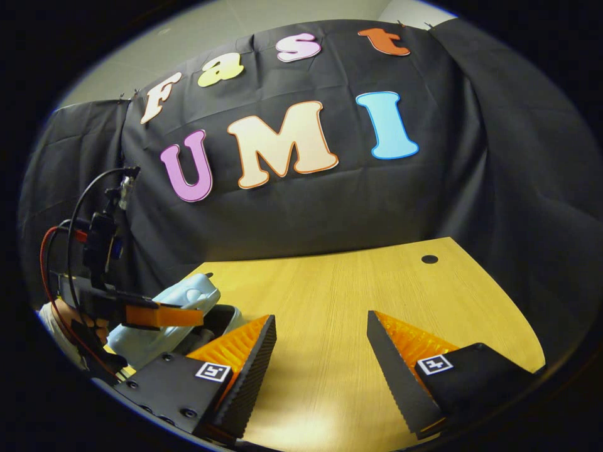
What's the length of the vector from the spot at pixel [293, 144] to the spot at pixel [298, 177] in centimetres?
14.4 cm
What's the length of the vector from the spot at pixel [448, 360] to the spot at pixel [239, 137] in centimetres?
83.8 cm
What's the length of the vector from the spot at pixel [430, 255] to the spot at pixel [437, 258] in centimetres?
3.5 cm
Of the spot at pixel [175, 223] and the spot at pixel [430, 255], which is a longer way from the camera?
The spot at pixel [175, 223]
